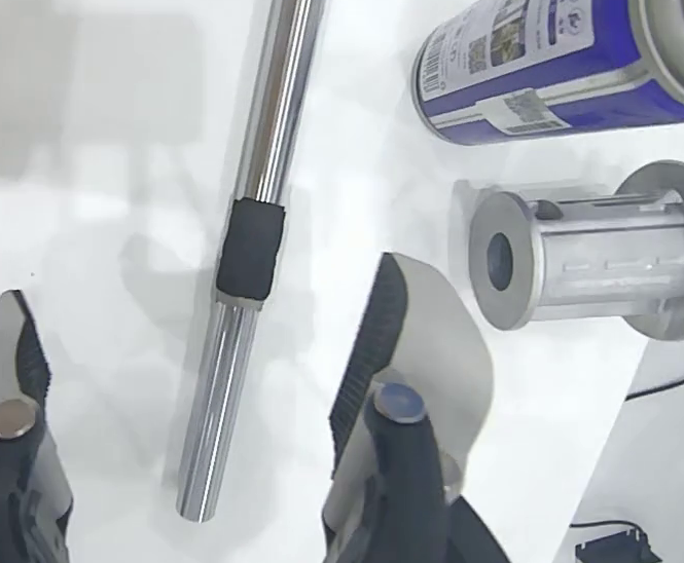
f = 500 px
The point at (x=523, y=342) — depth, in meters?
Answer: 0.230 meters
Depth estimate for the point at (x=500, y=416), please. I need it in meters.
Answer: 0.233 meters
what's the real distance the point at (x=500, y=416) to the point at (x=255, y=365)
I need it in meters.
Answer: 0.107 meters
